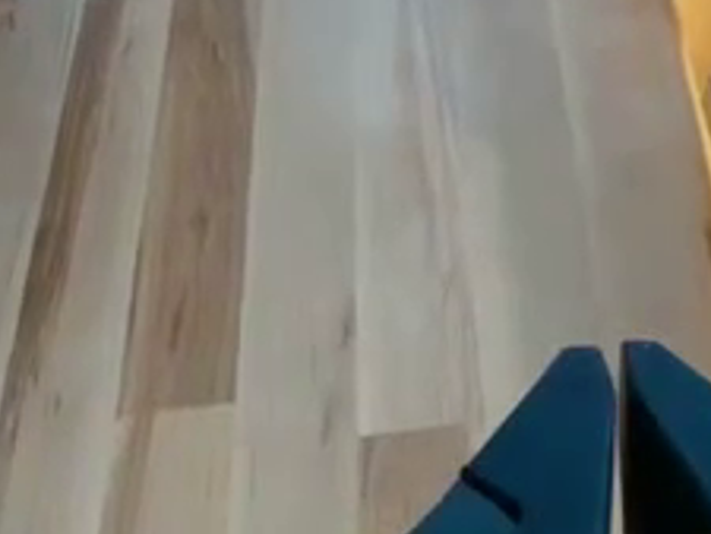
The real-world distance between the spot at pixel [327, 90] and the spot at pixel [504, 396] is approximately 170 millimeters.
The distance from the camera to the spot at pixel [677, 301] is 366 millimeters.
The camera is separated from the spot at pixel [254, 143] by 447 millimeters.
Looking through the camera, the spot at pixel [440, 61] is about 454 millimeters away.
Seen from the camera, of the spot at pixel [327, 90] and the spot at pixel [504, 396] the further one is the spot at pixel [327, 90].
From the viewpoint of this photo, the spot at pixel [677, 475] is 74 millimeters away.
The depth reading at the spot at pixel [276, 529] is 352 millimeters.
